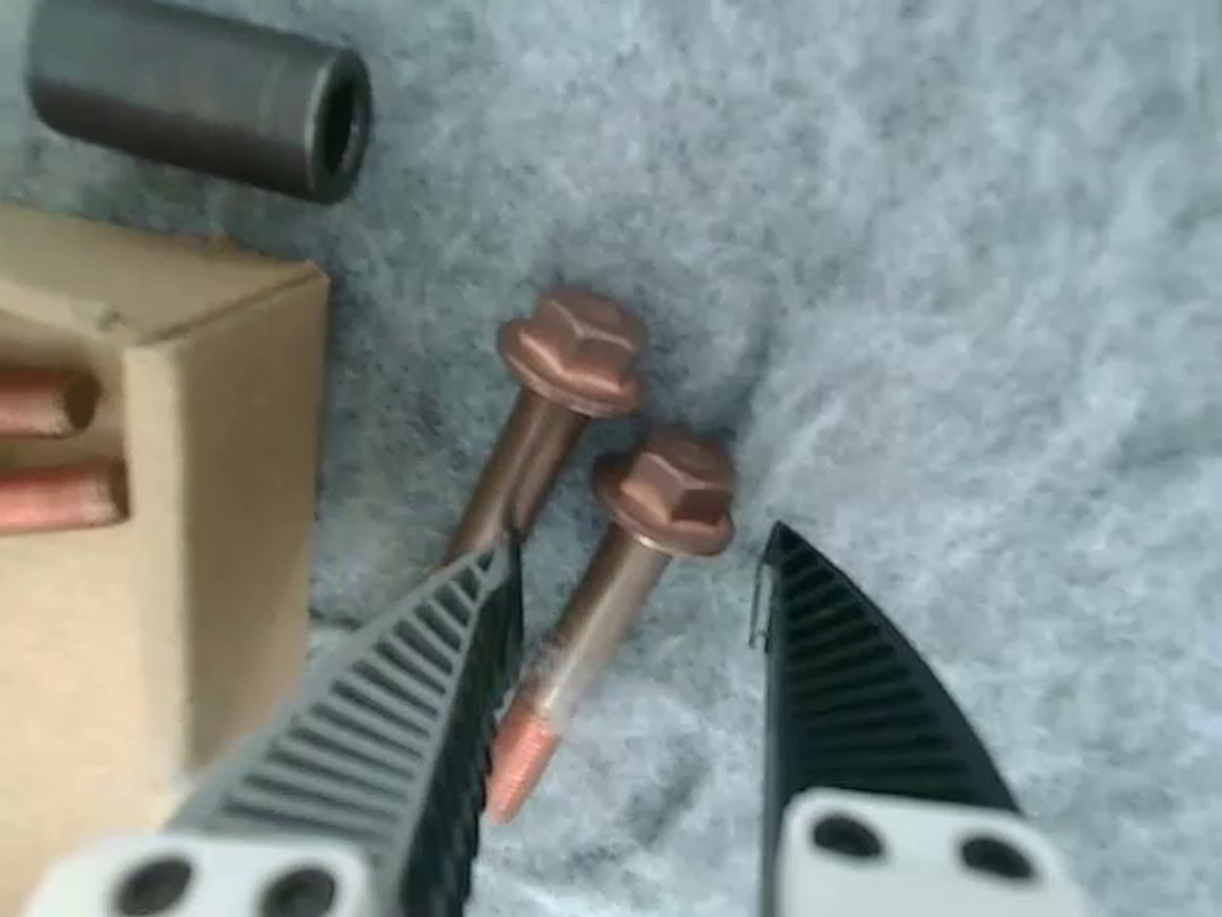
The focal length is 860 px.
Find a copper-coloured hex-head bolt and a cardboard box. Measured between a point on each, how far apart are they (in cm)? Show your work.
Copper-coloured hex-head bolt: pixel (569, 354), depth ≈ 12.1 cm
Cardboard box: pixel (155, 629), depth ≈ 11.0 cm
Gap in the image plane ≈ 6.3 cm
Depth gap = 12.1 − 11.0 = 1.1 cm
Distance = √(gap in the image plane² + depth gap²) = √(6.3² + 1.1²) = 6.4 cm
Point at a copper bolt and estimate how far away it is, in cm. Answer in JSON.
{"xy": [83, 495], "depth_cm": 13.9}
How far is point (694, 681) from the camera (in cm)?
15.6
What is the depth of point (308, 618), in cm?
15.8
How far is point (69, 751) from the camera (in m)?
0.17
